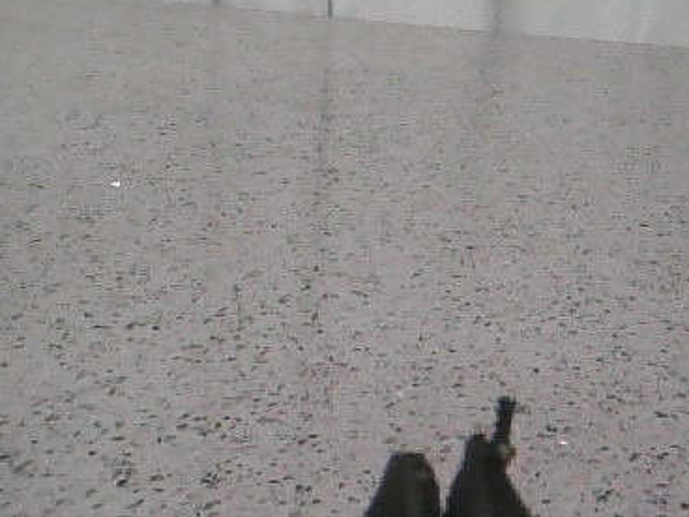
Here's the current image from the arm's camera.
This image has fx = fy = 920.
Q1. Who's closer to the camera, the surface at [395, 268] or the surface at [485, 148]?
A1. surface at [395, 268]

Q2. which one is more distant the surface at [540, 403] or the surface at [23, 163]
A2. surface at [23, 163]

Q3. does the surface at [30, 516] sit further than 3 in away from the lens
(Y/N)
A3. Y.

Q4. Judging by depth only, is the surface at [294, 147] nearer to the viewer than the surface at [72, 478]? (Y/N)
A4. N.

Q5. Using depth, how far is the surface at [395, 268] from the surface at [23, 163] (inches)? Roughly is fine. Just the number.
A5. 6

